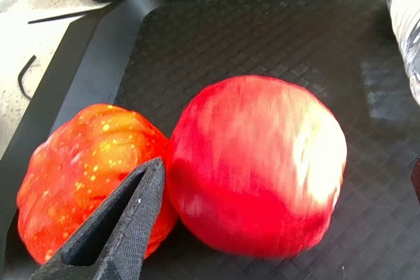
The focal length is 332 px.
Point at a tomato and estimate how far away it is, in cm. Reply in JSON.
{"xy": [84, 171], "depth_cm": 14.3}
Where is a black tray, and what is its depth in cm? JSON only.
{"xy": [242, 34], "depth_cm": 27.6}
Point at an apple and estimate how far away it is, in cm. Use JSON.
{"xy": [257, 166], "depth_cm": 12.5}
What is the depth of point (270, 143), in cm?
12.7
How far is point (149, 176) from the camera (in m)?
0.109
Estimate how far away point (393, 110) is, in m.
0.219
